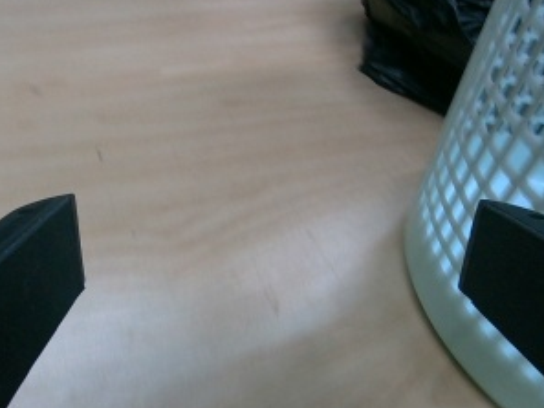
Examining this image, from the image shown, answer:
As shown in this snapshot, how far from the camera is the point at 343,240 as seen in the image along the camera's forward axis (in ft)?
0.738

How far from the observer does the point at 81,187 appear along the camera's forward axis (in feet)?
0.709

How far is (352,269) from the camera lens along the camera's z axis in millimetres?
213

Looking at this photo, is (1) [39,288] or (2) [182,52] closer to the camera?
(1) [39,288]

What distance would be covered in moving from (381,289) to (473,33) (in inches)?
7.96

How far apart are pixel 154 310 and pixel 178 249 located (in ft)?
0.115

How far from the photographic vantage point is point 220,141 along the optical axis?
263 millimetres

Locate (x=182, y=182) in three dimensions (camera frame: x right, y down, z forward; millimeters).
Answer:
(-54, -13, 233)

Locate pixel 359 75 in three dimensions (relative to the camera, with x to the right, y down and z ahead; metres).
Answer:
(0.076, -0.112, 0.352)

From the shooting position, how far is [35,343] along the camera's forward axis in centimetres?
7.0

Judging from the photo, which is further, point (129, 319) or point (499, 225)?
point (129, 319)

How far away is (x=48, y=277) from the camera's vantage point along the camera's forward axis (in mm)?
74

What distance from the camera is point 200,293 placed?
7.37 inches

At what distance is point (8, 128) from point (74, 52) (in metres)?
0.105

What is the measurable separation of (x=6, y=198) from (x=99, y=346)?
4.08 inches

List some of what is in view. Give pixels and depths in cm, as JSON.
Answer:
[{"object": "basket wall", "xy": [541, 116], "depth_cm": 14.1}]

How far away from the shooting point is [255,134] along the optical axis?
0.899 ft

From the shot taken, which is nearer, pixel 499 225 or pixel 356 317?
pixel 499 225
